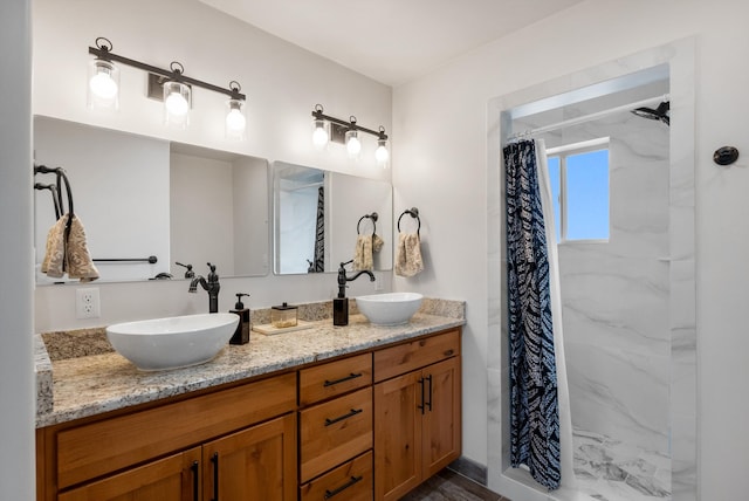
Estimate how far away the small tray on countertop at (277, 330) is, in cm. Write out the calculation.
Endpoints: (252, 331), (314, 324)
Actual size ≈ 31.7 cm
Apparent size = √((314 − 252)² + (331 − 324)²) = 62 px
Focal length ≈ 370 px
Depth = focal length × actual size / apparent size = 370 × 31.7 / 62 = 189.2 cm
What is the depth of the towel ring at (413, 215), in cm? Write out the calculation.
Endpoints: (416, 207), (416, 234)
Actual size ≈ 18.3 cm
Apparent size = 234 − 207 = 27 px
Depth = focal length × actual size / apparent size = 370 × 18.3 / 27 = 250.8 cm
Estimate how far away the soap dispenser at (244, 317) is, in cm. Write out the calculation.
Endpoints: (240, 292), (240, 345)
Actual size ≈ 23.6 cm
Apparent size = 345 − 292 = 53 px
Depth = focal length × actual size / apparent size = 370 × 23.6 / 53 = 164.8 cm
